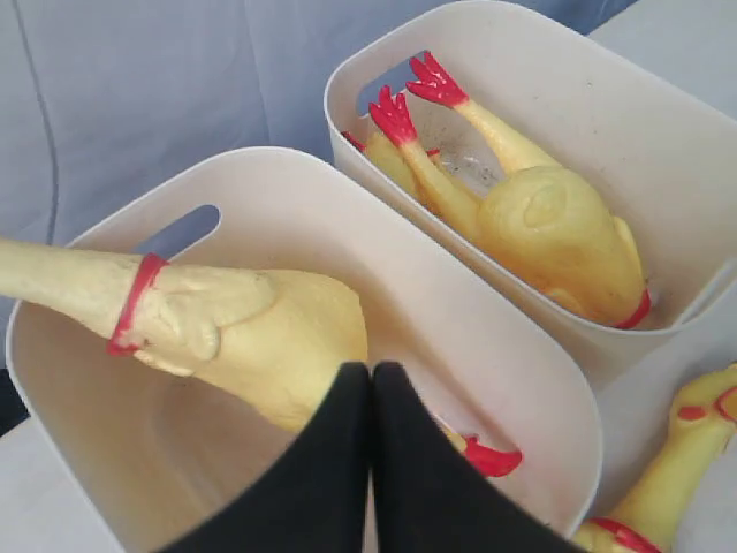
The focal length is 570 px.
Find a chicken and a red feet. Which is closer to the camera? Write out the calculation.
Chicken: pixel (643, 523), depth ≈ 30.1 cm
Red feet: pixel (435, 86), depth ≈ 38.3 cm
Compare the depths: 30.1 < 38.3
Closer: chicken
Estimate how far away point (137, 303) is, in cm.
25.5
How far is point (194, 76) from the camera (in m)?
0.469
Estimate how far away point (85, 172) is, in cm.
46.5
